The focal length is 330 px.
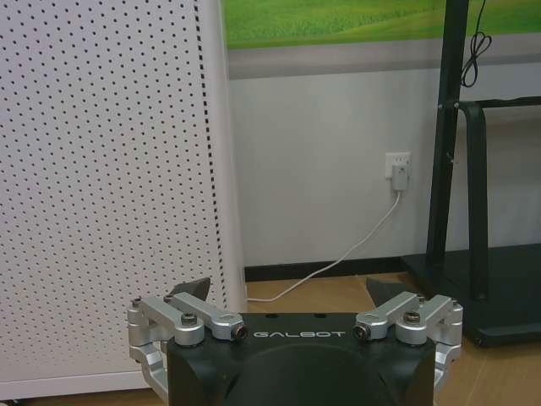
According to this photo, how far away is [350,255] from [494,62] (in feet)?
2.50

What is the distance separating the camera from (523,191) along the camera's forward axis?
44.87 inches

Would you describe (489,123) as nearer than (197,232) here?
No

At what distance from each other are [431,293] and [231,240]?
24.45 inches

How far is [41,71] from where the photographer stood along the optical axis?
0.51 m

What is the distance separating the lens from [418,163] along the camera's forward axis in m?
1.10

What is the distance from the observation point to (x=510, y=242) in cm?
118.5

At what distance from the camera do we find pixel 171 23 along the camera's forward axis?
0.50 meters

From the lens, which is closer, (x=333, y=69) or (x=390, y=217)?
(x=333, y=69)

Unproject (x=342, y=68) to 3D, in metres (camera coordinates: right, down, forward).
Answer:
(0.218, -0.425, 1.010)

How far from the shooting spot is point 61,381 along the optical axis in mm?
659

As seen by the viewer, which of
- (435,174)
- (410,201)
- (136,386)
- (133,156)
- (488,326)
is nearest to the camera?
(133,156)

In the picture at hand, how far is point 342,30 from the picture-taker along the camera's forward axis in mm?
980

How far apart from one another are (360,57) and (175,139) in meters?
0.72

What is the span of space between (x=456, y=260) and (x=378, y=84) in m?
0.62

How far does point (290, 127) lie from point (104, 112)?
626mm

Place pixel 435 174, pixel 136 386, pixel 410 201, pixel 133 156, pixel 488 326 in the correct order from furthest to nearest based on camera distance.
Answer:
pixel 410 201
pixel 435 174
pixel 488 326
pixel 136 386
pixel 133 156

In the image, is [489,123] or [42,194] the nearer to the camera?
[42,194]

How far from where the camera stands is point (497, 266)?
101.7 cm

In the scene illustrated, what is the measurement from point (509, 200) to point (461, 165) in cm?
23.0

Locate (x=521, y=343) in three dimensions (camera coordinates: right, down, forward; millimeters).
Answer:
(617, 335, 813)

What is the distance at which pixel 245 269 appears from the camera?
3.836 ft

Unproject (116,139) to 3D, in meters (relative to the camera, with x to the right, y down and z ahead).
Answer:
(-0.253, -0.113, 0.539)
